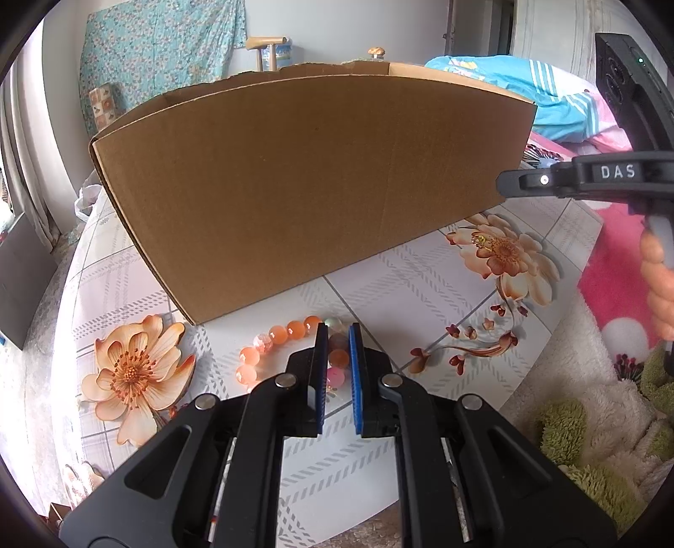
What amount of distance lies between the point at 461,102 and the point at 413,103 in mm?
36

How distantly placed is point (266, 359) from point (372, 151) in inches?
4.42

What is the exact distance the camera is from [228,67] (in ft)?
4.623

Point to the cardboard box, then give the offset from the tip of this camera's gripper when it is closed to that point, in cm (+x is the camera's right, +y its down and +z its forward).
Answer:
(295,189), offset (-1.8, -6.9, -2.5)

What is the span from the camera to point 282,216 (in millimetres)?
112

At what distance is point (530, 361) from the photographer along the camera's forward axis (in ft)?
0.378

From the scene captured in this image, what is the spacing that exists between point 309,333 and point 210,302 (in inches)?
2.22

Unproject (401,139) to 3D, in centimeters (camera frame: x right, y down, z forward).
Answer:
(3.0, -6.2, 11.2)

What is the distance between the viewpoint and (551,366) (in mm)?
110

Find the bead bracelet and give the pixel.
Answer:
[291,331]

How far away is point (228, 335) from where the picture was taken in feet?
0.429

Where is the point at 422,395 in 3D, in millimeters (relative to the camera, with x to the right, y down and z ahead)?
(25, 38, 68)

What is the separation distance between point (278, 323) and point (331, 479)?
8.6 cm

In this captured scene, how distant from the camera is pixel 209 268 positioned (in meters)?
0.111

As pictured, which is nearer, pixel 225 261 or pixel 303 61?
pixel 225 261

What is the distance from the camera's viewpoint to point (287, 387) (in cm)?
7.2

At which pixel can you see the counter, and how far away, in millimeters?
(421,286), 156 millimeters

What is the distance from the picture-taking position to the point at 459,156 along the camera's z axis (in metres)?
0.141

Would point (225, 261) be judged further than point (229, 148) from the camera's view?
Yes

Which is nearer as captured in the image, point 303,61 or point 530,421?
point 530,421
